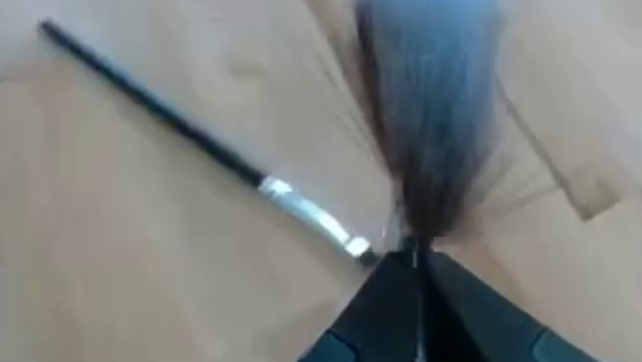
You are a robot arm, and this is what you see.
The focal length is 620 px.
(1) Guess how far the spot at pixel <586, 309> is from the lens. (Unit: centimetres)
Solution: about 19.0 cm
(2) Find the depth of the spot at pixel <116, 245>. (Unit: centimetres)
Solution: about 20.3 cm
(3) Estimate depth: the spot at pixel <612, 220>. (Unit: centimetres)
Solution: about 19.9 cm
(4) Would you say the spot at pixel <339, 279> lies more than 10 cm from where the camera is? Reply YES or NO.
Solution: YES
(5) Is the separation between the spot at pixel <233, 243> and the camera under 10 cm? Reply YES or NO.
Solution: NO
